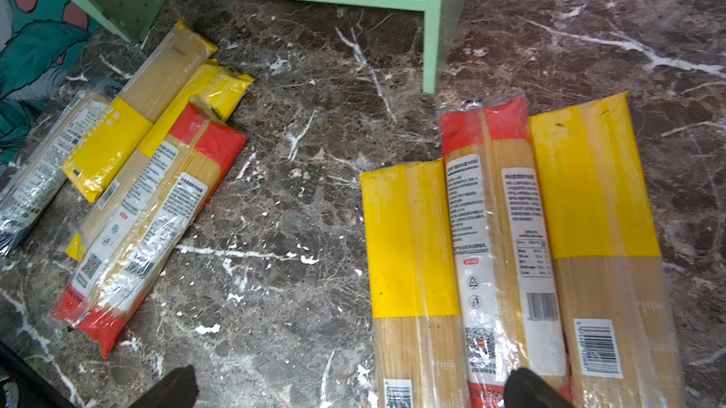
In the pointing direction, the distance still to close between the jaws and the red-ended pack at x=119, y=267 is 23.4 cm.
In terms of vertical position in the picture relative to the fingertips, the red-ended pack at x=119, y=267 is further up.
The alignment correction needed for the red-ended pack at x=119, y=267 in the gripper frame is 26.2 cm left and 13.4 cm down.
